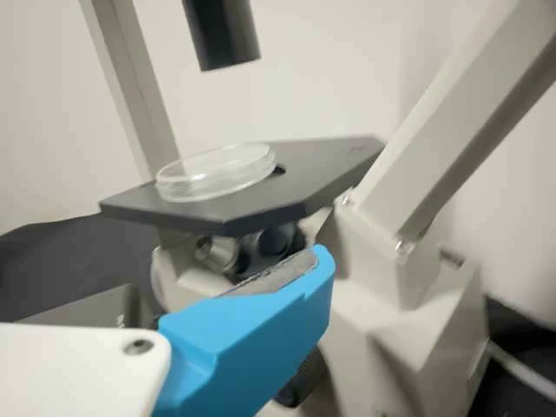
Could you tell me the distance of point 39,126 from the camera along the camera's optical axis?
0.94 meters

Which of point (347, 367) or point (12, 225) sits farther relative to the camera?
point (12, 225)

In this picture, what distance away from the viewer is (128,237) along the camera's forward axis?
807 millimetres

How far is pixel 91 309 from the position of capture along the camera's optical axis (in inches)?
11.13

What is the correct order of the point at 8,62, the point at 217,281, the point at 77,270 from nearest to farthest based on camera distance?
the point at 217,281 < the point at 77,270 < the point at 8,62

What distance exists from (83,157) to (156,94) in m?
0.69

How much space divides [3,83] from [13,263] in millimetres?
442

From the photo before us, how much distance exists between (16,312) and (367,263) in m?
0.60

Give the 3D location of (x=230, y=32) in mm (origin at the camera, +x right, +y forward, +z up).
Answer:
(-32, 256, 118)

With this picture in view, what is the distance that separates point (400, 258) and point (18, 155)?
106.0cm

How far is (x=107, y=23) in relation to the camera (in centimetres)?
33.9

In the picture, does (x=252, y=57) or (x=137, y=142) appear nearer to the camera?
(x=252, y=57)

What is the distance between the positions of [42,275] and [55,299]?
12.7cm

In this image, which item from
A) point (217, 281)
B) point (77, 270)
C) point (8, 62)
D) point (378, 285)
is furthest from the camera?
point (8, 62)

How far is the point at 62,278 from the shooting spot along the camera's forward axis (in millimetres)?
675

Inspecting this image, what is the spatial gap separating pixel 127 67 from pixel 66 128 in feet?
2.28

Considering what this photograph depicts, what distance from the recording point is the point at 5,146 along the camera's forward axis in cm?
95.5

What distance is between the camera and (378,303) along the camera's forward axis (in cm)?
22.1

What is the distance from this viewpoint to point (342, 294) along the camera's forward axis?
0.23 m

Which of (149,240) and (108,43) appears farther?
(149,240)

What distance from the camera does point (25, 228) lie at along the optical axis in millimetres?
1001

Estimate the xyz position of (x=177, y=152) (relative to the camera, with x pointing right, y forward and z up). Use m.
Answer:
(-0.107, 0.403, 0.059)

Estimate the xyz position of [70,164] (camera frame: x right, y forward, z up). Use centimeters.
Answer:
(-52.8, 97.2, 11.0)
